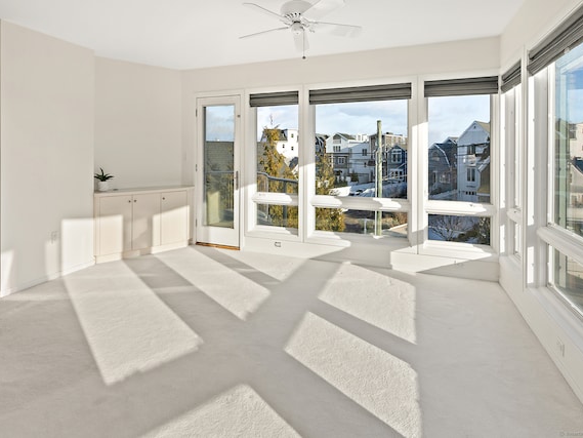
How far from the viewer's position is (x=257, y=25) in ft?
13.4

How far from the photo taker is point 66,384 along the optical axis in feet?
7.67

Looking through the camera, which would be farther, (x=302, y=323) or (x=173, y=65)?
(x=173, y=65)

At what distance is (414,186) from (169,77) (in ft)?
12.2

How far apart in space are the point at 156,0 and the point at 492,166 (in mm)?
3642

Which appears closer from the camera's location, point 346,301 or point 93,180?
point 346,301

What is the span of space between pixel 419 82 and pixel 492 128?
93cm

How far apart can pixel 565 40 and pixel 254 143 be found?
156 inches

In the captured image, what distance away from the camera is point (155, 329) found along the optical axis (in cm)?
309

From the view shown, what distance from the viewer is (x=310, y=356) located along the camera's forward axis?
2.68 metres

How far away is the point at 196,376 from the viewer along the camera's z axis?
241cm

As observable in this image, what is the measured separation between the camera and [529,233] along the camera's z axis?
3.26 meters

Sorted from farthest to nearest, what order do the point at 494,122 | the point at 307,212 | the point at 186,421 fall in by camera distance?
the point at 307,212
the point at 494,122
the point at 186,421

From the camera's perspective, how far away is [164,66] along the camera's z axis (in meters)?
5.79

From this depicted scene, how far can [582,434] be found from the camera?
6.23 ft

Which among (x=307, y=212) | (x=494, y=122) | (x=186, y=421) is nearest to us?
(x=186, y=421)

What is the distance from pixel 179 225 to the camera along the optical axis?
19.4 ft

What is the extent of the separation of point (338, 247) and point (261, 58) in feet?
8.45

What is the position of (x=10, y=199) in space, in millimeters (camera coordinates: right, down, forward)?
(-2620, -181, 3940)

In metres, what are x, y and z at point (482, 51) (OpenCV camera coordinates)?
(2.00, -1.75, 4.41)

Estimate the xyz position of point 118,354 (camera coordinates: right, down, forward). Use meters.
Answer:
(-1.11, 0.86, 2.69)

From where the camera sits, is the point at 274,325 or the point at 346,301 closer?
the point at 274,325

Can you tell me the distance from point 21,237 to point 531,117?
4658 mm
